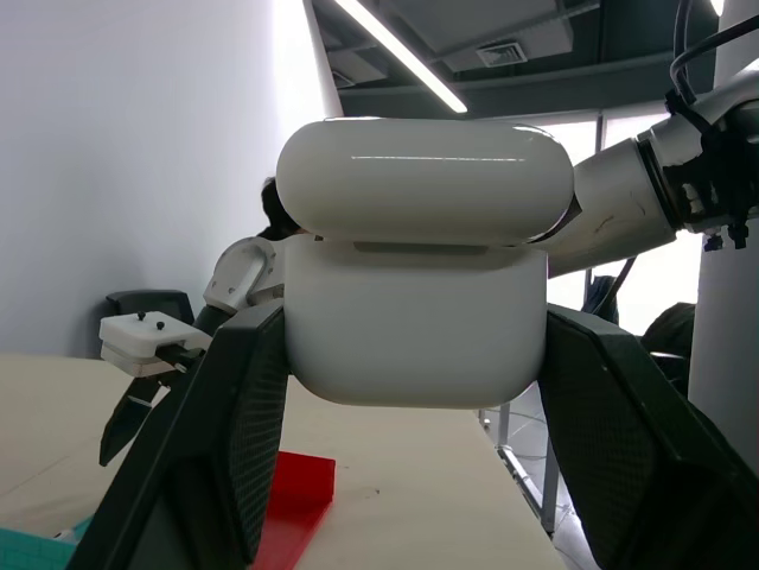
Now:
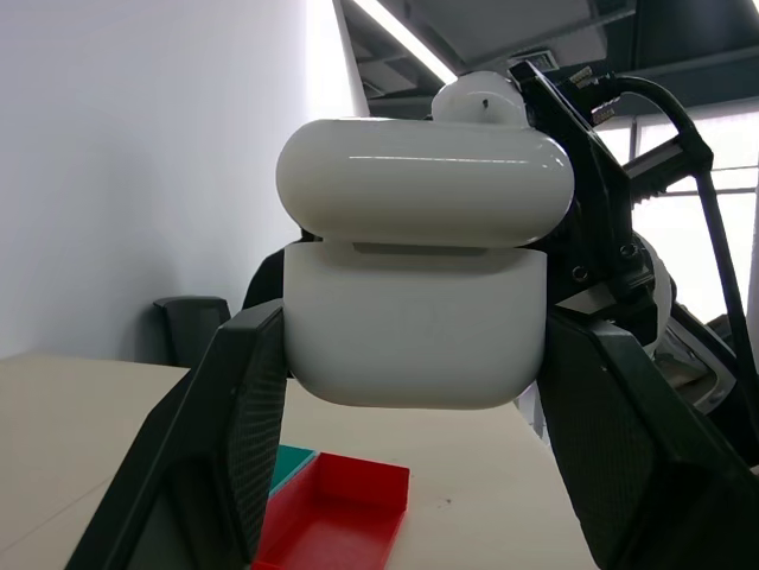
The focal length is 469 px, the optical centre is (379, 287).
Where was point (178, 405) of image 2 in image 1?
on the gripper
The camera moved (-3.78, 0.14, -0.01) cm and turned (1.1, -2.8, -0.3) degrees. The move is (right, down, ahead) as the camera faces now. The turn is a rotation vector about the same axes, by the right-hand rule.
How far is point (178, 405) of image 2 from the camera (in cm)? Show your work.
Same point in image 1: it moves with the camera, so can't triangulate
Depth ≈ 6.5 cm
